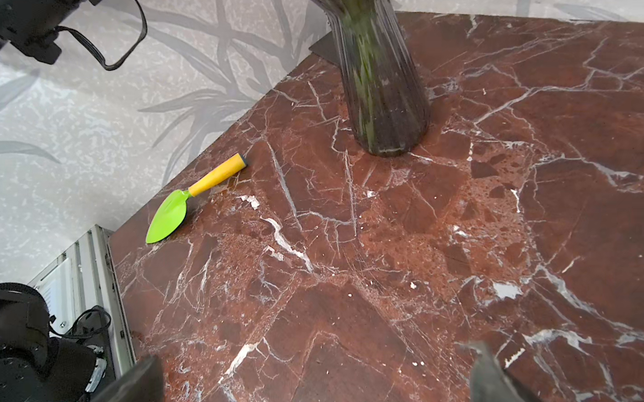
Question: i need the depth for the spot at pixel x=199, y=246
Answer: 460 mm

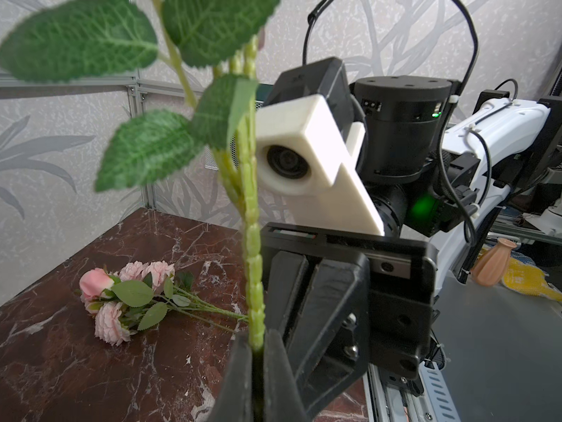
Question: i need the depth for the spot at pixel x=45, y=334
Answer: 393 mm

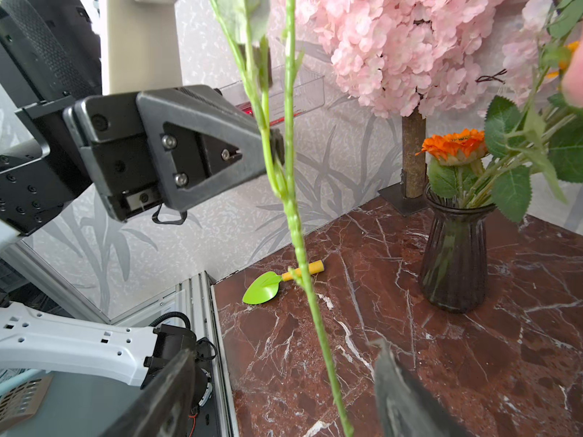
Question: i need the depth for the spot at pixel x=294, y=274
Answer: 578 mm

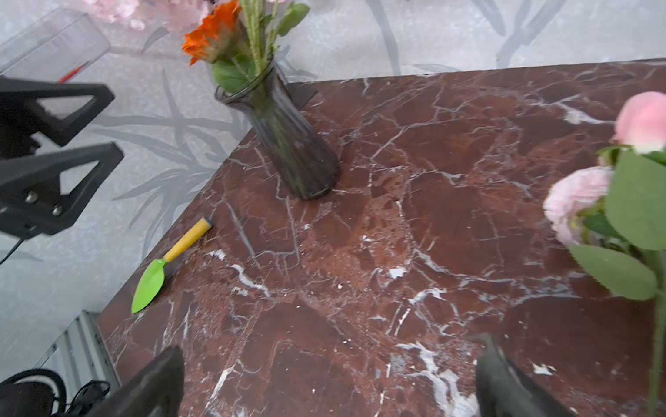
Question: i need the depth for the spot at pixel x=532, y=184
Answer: 355 mm

